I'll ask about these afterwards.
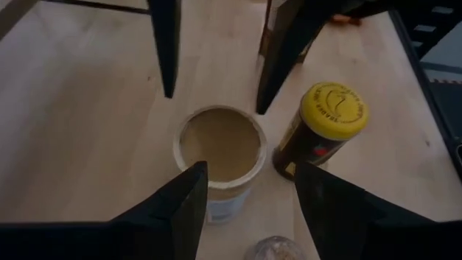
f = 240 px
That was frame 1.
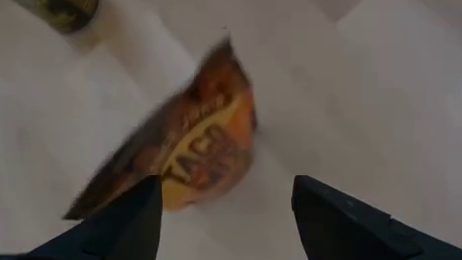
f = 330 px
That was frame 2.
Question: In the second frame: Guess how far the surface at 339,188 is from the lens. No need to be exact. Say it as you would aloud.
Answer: eight inches

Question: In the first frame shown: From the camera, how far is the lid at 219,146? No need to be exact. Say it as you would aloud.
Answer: six inches

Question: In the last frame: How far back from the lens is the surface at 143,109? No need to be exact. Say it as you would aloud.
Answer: nine inches

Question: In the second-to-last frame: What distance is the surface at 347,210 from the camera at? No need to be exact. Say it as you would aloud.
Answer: three inches

